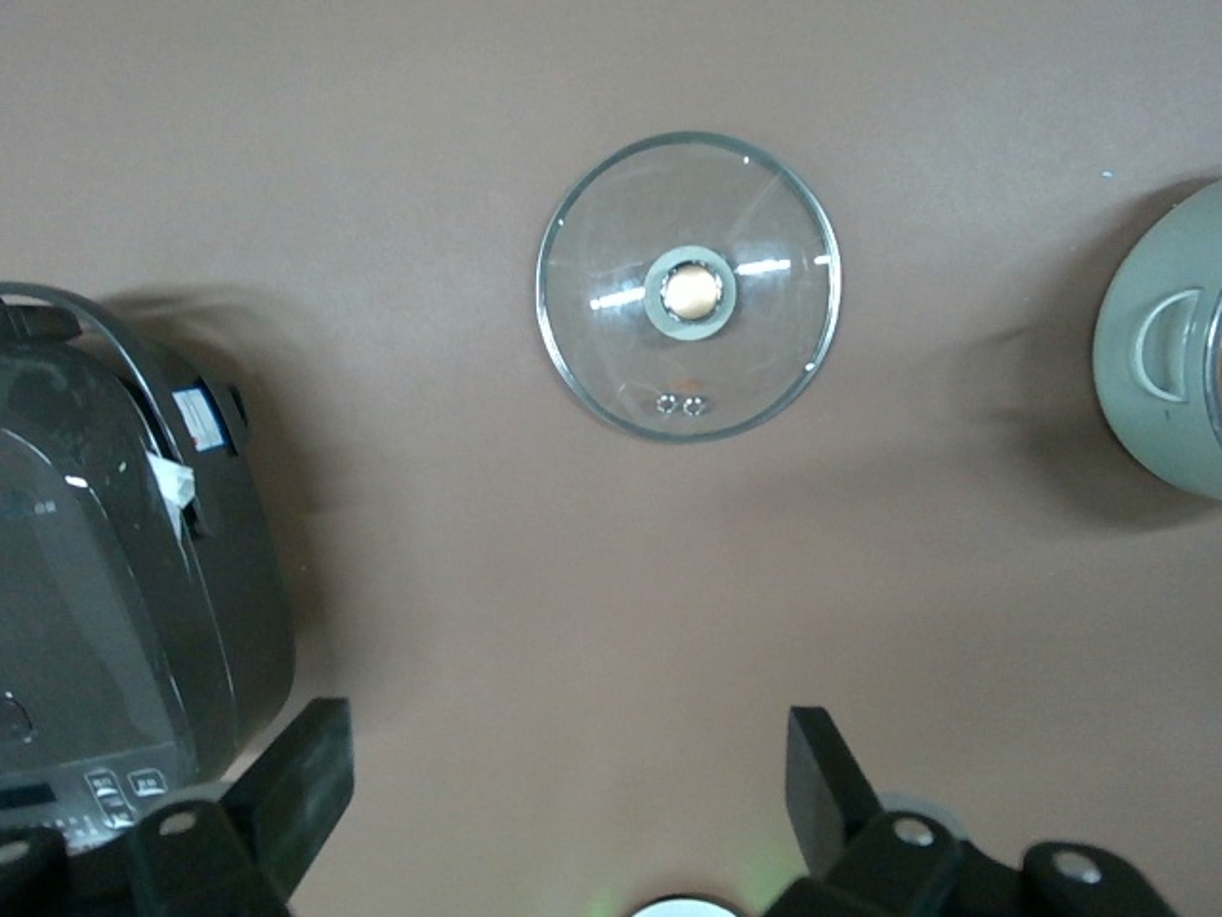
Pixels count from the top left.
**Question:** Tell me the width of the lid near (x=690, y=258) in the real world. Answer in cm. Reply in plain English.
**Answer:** It measures about 23.8 centimetres.

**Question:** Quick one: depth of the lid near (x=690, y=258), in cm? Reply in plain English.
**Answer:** Depth: 55.6 centimetres.

